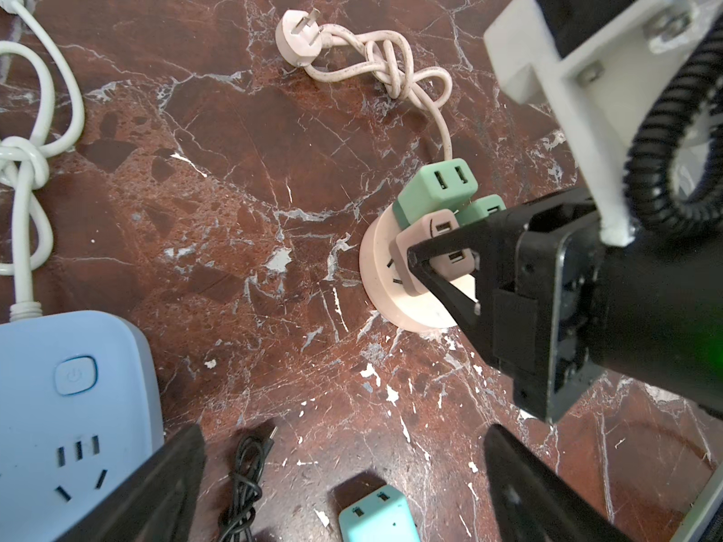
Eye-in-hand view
Depth of pixel 692,347 from the viewer? Report lengths in centimeters.
9.1
Depth of the round socket at pixel 383,296 from the viewer? Report lengths in centimeters.
22.2
Depth of the blue power strip at pixel 8,399 from the viewer? Report lengths in centimeters.
12.6
Depth of the pink plug at pixel 435,225 from the viewer? Report lengths in centimeters.
18.8
Depth of pixel 372,414 from the viewer? Report lengths in centimeters.
21.6
Depth of pixel 207,78 from the viewer? Report lengths in centimeters.
23.4
Estimate the distance from the camera to pixel 275,72. Report lengths in centimeters.
26.0
Checking: how far is pixel 436,186 from my camera right now? Report lengths in centimeters.
19.3
